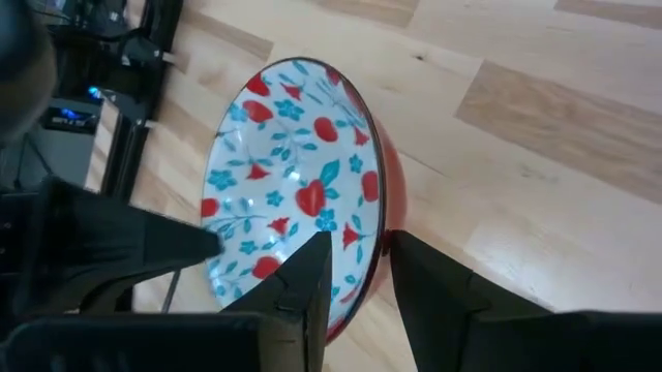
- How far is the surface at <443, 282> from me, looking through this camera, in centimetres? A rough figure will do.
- 7 cm
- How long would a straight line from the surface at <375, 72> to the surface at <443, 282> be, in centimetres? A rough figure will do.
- 26 cm
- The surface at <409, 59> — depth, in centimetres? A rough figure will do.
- 28 cm
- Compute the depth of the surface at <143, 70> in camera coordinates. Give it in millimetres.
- 497 mm
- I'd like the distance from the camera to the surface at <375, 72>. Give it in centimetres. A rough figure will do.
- 30 cm
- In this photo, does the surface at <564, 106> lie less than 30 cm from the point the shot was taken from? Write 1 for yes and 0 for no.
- 1
